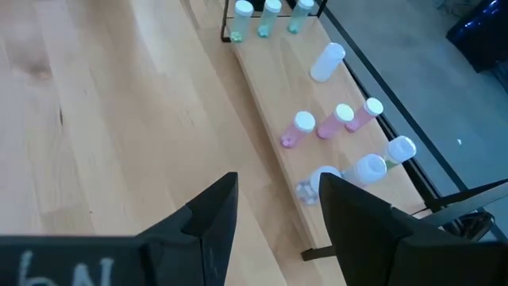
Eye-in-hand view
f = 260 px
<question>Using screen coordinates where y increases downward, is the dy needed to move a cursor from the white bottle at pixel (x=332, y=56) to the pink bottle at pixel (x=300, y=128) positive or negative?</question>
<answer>Positive</answer>
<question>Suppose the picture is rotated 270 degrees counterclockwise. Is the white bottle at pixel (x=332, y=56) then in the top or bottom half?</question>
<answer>Bottom</answer>
